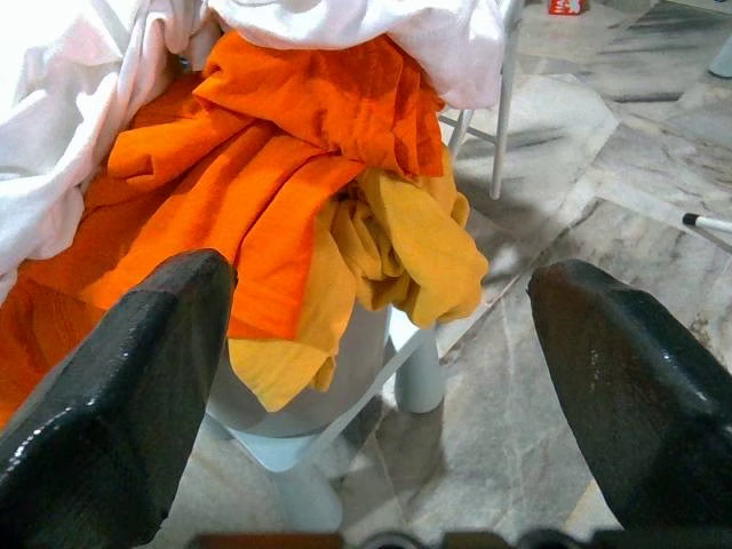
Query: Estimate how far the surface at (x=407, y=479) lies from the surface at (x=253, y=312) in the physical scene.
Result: About 62.9 centimetres.
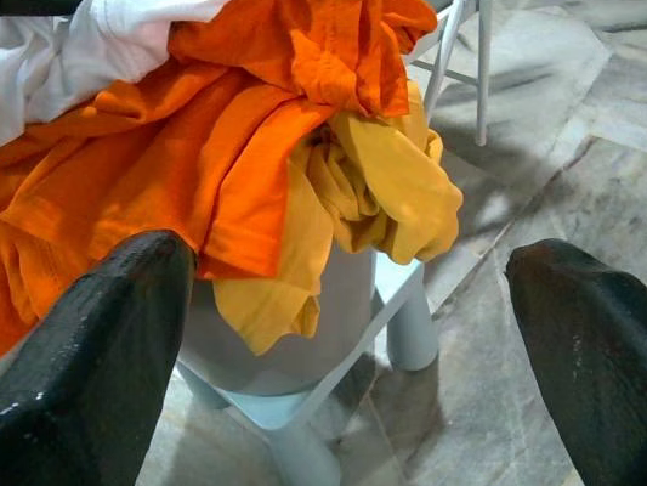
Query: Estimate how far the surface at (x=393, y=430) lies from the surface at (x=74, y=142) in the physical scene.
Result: About 66.2 centimetres.
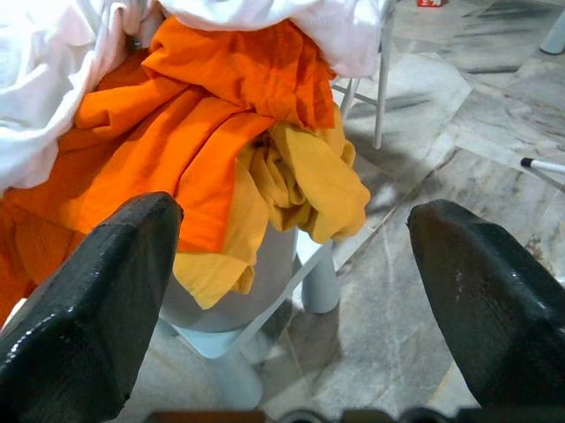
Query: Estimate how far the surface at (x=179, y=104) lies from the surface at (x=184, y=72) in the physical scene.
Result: About 2.2 centimetres.
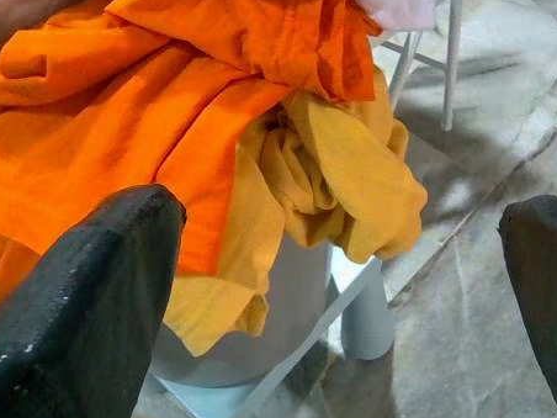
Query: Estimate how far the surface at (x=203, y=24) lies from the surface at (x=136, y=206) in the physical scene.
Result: About 18.4 centimetres.
